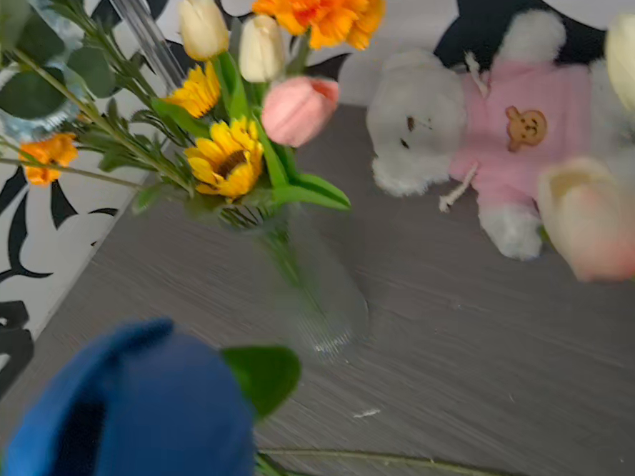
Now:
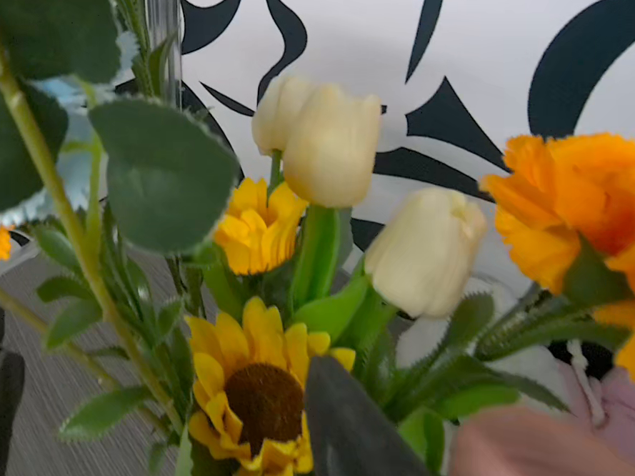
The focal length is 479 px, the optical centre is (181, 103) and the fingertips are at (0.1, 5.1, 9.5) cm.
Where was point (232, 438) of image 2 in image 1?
[221, 184]
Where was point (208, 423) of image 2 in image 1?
[208, 186]
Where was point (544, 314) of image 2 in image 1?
[301, 45]
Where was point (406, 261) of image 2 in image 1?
[249, 60]
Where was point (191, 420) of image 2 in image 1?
[197, 186]
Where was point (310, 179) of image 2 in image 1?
[195, 49]
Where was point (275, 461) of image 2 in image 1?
[237, 179]
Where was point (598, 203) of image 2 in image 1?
out of view
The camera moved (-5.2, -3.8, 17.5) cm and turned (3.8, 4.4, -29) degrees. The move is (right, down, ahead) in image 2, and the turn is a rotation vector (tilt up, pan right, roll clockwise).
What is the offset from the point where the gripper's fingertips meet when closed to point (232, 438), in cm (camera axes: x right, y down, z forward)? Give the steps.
Match in image 1: (221, 184)
Lens distortion: small
With the camera's turn undone = (221, 184) rotated by (-3.8, -4.4, 29) degrees = (133, 216)
Parallax in y = 216 − 438 = -222 px
Pixels from centre = 216 − 103 = 113 px
Depth = (focal length × move down − pixels from centre × move ahead) / parallax = (479 × (-3.8) − 113 × 17.5) / (-222) = (-1820.2 − 1977.5) / (-222) = -3797.7 / (-222) = 17.1 cm
Right of the camera ≈ 1.9 cm
Down from the camera ≈ 11.2 cm
From the fingertips = (right, down, depth) − fingertips = (1.9, 11.2, 17.1) − (0.1, 5.1, 9.5) = (1.8, 6.1, 7.6) cm
Between the fingers? no
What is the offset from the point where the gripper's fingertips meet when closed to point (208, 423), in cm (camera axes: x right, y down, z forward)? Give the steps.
Match in image 1: (208, 186)
Lens distortion: small
With the camera's turn undone = (208, 186) rotated by (-3.8, -4.4, 29) degrees = (121, 212)
Parallax in y = 212 − 423 = -211 px
Pixels from centre = 212 − 103 = 109 px
Depth = (focal length × move down − pixels from centre × move ahead) / parallax = (479 × (-3.8) − 109 × 17.5) / (-211) = (-1820.2 − 1907.5) / (-211) = -3727.7 / (-211) = 17.7 cm
Right of the camera ≈ 1.0 cm
Down from the camera ≈ 11.0 cm
From the fingertips = (right, down, depth) − fingertips = (1.0, 11.0, 17.7) − (0.1, 5.1, 9.5) = (0.9, 5.9, 8.2) cm
Between the fingers? no
